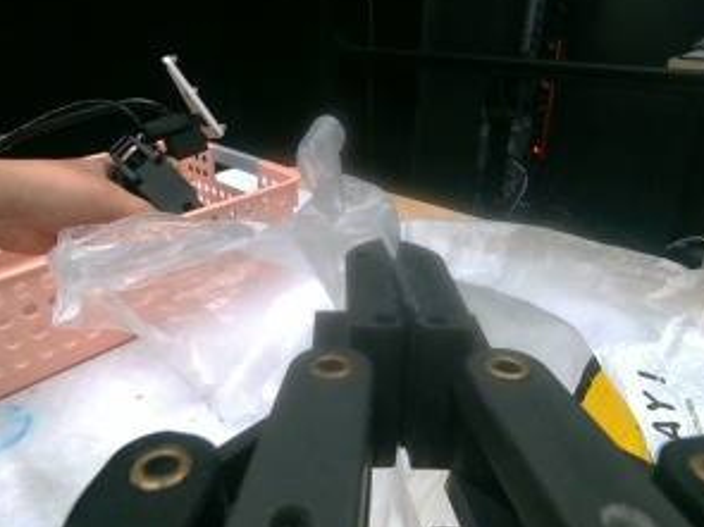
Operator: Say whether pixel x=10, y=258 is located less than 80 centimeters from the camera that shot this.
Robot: Yes
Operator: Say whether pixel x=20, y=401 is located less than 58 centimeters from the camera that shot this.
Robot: Yes
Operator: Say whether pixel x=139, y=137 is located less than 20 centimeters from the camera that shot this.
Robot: No
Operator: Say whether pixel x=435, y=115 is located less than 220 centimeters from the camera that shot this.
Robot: Yes
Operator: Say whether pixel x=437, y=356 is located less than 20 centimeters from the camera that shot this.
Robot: Yes
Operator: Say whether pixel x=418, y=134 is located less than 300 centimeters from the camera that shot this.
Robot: Yes
